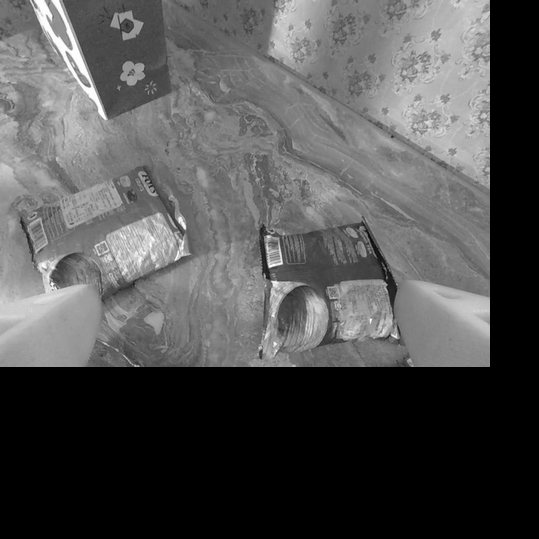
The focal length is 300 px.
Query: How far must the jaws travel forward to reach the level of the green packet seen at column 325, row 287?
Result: approx. 150 millimetres
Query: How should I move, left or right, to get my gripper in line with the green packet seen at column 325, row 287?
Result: right
